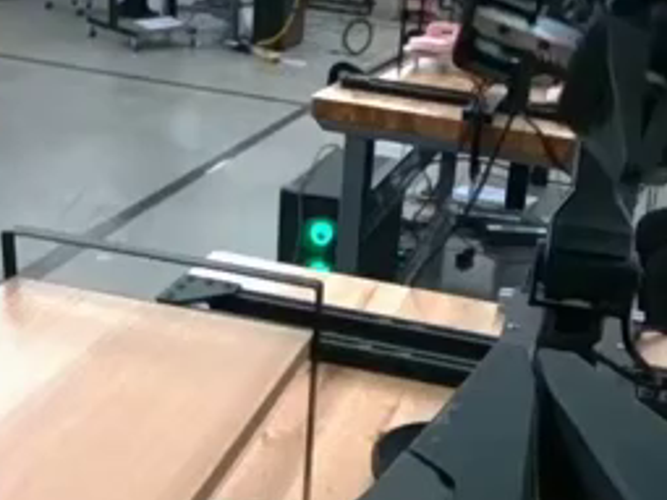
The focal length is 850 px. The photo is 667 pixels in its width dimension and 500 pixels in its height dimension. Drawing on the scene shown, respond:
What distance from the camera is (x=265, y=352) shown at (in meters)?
0.506

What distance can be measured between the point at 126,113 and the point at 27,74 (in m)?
0.866

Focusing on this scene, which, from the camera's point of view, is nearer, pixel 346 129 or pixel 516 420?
pixel 516 420

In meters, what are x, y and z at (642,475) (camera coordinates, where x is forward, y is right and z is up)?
(0.068, 0.026, -0.019)

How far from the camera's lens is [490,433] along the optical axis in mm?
78

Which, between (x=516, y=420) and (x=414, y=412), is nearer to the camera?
(x=516, y=420)

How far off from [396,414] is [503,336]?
5.96 inches

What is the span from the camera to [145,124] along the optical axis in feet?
15.118

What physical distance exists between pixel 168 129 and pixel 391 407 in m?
3.982

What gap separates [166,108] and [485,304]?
4.230 meters

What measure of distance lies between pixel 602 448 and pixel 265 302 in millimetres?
790

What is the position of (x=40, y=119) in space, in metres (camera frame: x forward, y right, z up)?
(4.517, -1.440, 0.657)

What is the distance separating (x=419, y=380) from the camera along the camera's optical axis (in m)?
0.769

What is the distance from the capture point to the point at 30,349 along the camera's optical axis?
0.497 meters

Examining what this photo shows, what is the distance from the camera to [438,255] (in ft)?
8.572

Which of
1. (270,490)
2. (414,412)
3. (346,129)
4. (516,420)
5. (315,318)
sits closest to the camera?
(516,420)

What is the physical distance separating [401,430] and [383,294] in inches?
10.82

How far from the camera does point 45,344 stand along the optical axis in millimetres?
503

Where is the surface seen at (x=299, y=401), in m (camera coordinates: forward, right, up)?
(0.732, -0.026, -0.128)

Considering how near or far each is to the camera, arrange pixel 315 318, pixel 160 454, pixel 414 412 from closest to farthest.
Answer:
pixel 160 454 → pixel 414 412 → pixel 315 318

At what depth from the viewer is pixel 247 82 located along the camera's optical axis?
5459 millimetres

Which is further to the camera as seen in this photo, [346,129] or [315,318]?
[346,129]

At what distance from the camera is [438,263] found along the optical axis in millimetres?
2593
